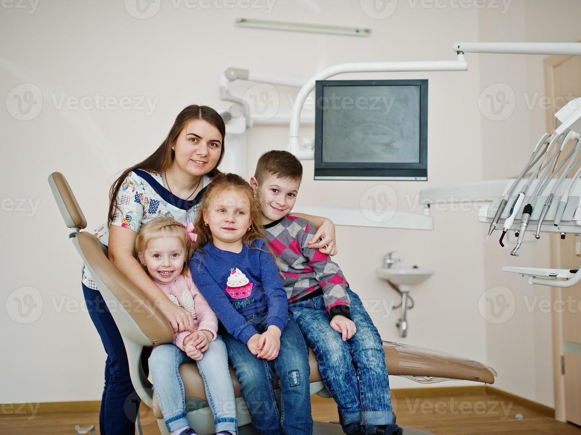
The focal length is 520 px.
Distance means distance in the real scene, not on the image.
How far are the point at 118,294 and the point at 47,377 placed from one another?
7.01ft

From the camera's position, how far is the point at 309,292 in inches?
67.4

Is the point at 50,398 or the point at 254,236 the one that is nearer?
the point at 254,236

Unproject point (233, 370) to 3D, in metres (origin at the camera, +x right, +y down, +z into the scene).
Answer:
(-0.15, 0.40, 1.36)

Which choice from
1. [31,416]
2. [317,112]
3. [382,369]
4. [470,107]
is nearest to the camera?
[382,369]

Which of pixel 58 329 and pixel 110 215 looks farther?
pixel 58 329

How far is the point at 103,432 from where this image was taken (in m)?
1.71

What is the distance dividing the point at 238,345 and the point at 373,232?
2048mm

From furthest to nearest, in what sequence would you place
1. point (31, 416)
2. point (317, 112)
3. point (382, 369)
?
point (31, 416)
point (317, 112)
point (382, 369)

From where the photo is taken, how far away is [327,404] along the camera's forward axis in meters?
3.16

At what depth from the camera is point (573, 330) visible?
2721mm

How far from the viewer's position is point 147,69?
3.15 meters

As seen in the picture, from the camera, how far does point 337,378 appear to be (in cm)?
141

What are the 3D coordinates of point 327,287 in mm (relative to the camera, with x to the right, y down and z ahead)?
(118, 221, 1646)

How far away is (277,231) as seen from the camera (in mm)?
1752

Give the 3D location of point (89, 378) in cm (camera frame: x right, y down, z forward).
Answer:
(-118, 94, 305)

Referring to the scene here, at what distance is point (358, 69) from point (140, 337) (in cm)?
125

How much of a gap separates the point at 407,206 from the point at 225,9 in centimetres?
168

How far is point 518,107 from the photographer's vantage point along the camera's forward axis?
3.14 m

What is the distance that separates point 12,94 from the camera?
303 cm

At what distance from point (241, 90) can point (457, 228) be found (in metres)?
1.65

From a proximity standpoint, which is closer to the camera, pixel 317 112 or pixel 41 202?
pixel 317 112

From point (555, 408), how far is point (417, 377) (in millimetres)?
1575
